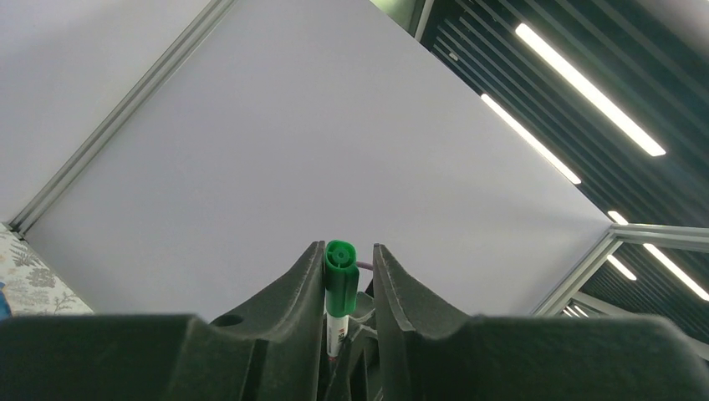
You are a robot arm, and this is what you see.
whats the distance to the marker from the gripper fingers
1) 59 millimetres 2) 17 millimetres 3) 108 millimetres 4) 32 millimetres
2
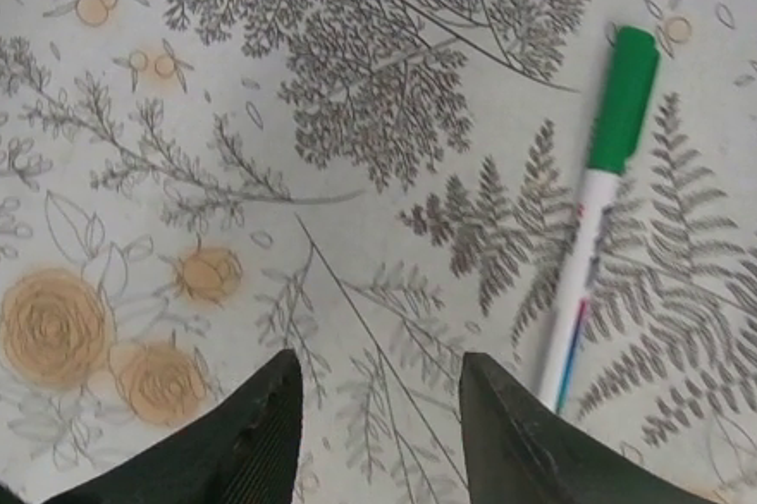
whats the distance to the small green cap from the gripper fingers
1) 126 millimetres 2) 75 millimetres
1
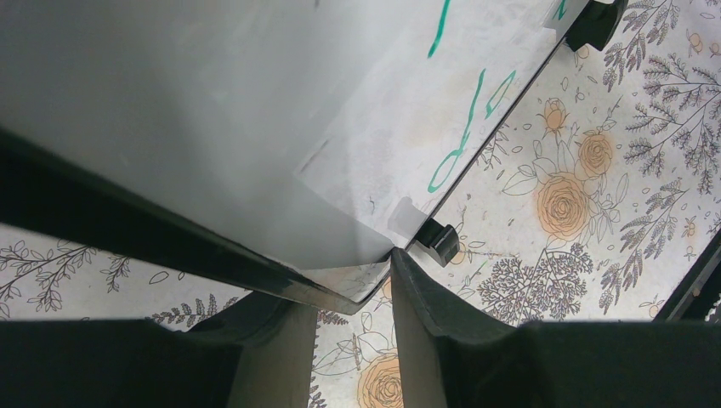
whats the distance to the whiteboard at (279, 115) from the gripper fingers
1) 107 millimetres 2) 213 millimetres
1
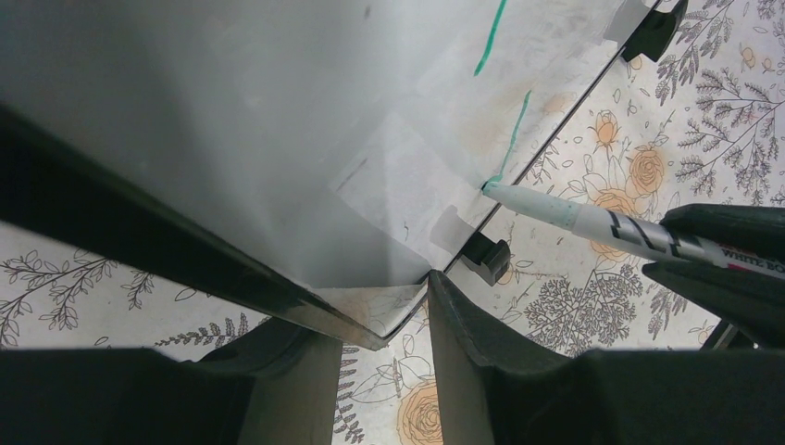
whats the distance to the marker from the gripper fingers
1) 175 millimetres 2) 377 millimetres 3) 37 millimetres 4) 81 millimetres
4
